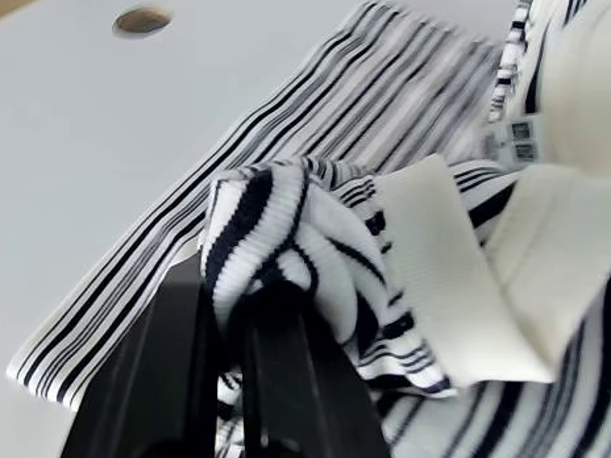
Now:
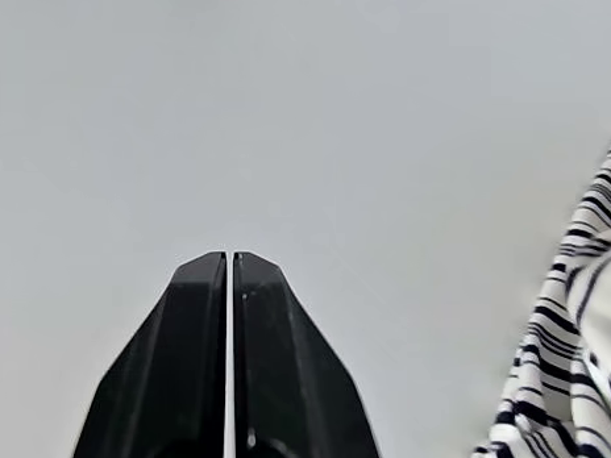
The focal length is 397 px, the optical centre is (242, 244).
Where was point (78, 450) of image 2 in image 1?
on the gripper
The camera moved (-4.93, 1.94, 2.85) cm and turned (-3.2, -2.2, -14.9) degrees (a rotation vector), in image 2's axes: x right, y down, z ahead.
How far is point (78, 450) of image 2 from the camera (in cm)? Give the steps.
Match in image 1: it moves with the camera, so can't triangulate
Depth ≈ 5.6 cm
